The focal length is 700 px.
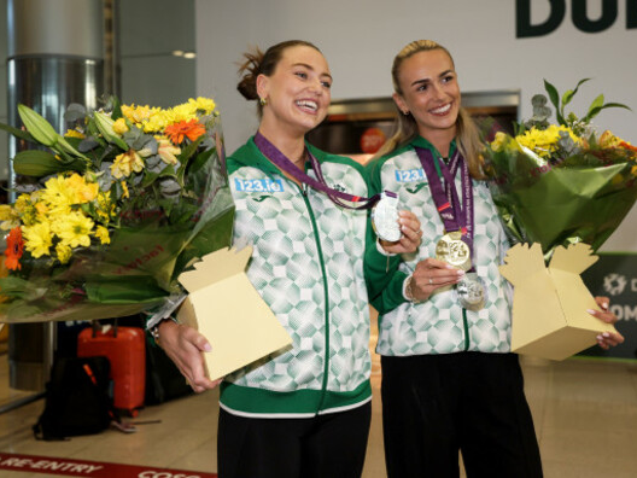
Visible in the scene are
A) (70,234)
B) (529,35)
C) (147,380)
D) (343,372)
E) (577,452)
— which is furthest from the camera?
(529,35)

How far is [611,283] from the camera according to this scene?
20.3ft

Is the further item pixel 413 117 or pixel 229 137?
pixel 229 137

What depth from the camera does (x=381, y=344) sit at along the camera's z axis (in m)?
2.10

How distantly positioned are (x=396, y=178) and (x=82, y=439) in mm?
3106

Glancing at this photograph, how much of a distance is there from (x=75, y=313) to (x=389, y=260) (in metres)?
0.78

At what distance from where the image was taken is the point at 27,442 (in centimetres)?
432

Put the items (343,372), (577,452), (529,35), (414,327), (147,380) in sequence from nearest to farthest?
(343,372), (414,327), (577,452), (147,380), (529,35)

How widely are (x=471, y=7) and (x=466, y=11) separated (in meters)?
0.05

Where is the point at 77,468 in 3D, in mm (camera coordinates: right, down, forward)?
(-1293, 1235, 3823)

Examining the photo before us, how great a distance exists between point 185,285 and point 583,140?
3.68 ft

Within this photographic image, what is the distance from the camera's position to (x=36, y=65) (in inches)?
195

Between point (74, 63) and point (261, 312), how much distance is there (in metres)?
4.04

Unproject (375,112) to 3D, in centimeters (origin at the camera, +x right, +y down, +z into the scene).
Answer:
(56, -122, 680)

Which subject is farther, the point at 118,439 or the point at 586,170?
the point at 118,439

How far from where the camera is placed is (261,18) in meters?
7.00

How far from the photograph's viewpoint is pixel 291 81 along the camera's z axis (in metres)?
1.82

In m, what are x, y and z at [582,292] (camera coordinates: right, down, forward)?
(0.69, 0.14, 1.84)

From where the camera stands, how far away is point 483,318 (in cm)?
201

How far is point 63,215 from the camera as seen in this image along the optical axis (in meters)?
1.38

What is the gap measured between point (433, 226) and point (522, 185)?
0.32 m

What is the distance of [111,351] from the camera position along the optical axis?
15.5 ft

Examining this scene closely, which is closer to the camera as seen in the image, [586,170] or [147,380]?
[586,170]
